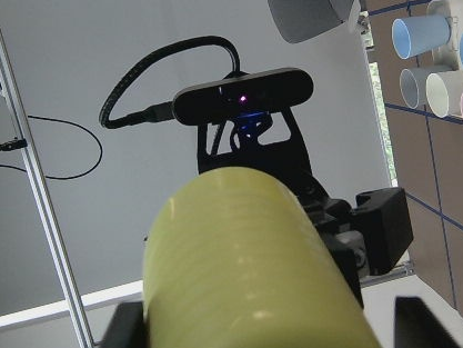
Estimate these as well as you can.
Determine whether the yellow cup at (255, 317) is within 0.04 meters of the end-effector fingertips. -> Nope
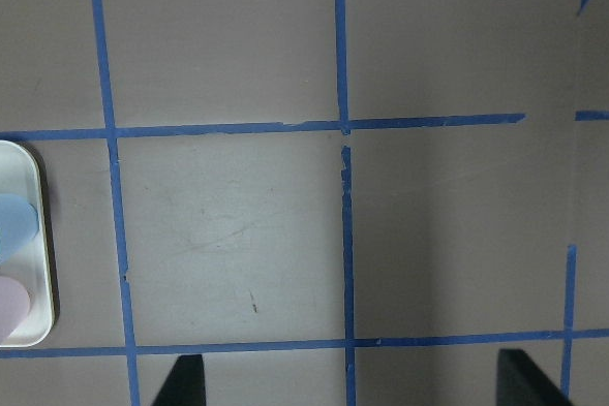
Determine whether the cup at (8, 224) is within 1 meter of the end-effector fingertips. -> Yep
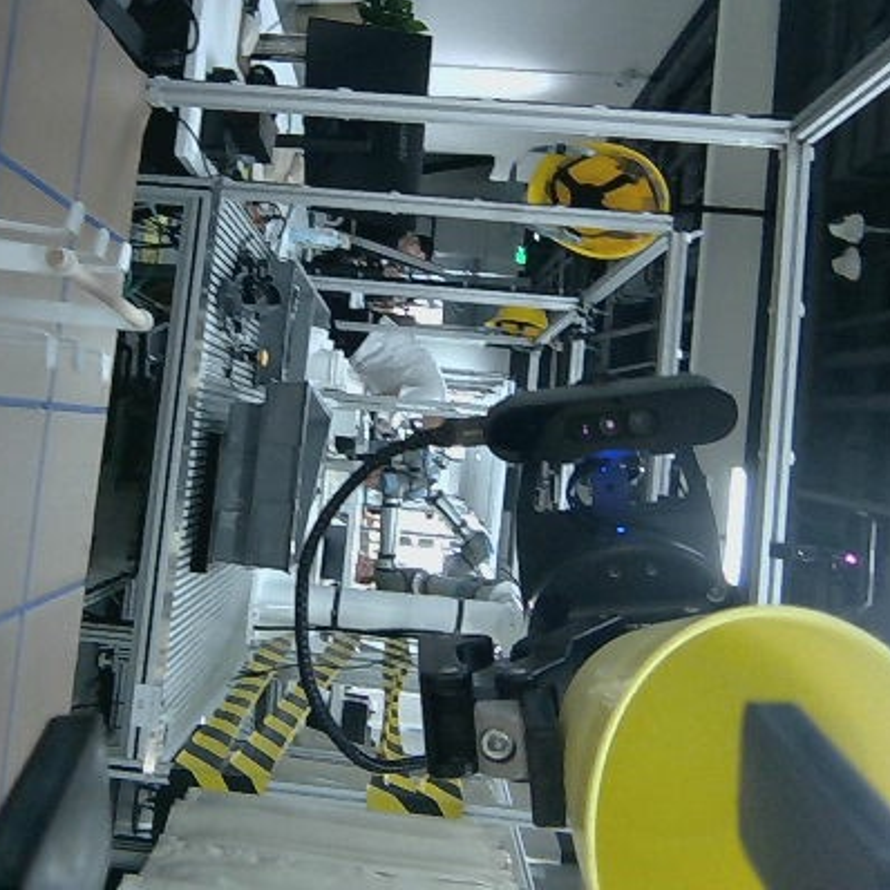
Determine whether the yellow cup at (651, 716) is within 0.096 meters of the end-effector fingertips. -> Nope
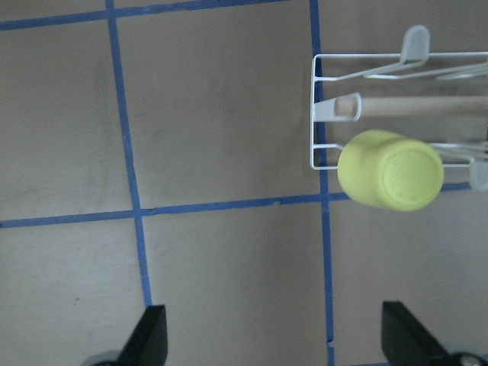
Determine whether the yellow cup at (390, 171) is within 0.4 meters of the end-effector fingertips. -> Yep
